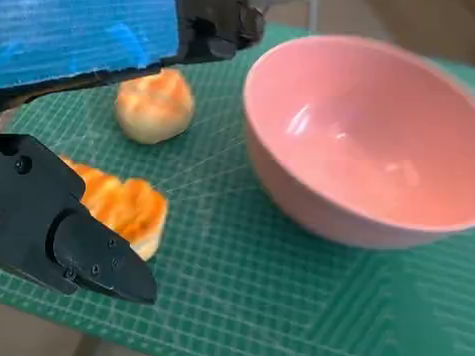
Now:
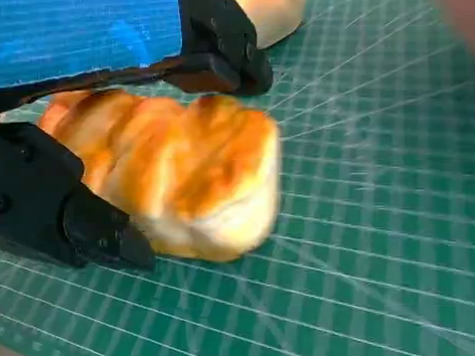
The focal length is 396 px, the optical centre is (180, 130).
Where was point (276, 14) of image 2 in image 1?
[175, 124]
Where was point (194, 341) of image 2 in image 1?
[114, 303]
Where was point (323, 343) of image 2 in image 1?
[172, 305]
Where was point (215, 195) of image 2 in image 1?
[136, 238]
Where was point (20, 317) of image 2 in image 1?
[14, 289]
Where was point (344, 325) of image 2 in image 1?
[182, 298]
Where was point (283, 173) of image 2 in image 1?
[165, 221]
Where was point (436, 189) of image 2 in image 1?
[233, 239]
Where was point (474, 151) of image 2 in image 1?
[253, 222]
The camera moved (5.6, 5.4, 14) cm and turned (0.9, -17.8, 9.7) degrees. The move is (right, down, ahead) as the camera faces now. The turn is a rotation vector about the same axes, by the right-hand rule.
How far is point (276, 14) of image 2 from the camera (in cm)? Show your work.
In image 1: (175, 124)
Lens distortion: small
Corrected for the turn = (175, 124) rotated by (-0.9, 17.8, -9.7) degrees = (301, 120)
Shift in y = 120 - 14 = 106 px
Pixels from centre = 120 - 130 = -10 px
Depth = (focal length * move down - pixels from centre * move ahead) / shift = (396 * 5.4 - (-10) * 14) / 106 = (2138.4 - (-140)) / 106 = 2278.4 / 106 = 21.5 cm
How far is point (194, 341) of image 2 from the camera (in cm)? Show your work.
In image 1: (114, 303)
Lens distortion: small
Corrected for the turn = (114, 303) rotated by (-0.9, 17.8, -9.7) degrees = (269, 310)
Shift in x = 269 - 194 = 75 px
Pixels from centre = 269 - 180 = 89 px
Depth = (focal length * move right - pixels from centre * move ahead) / shift = (396 * 5.6 - 89 * 14) / 75 = (2217.6 - 1246) / 75 = 971.6 / 75 = 13.0 cm
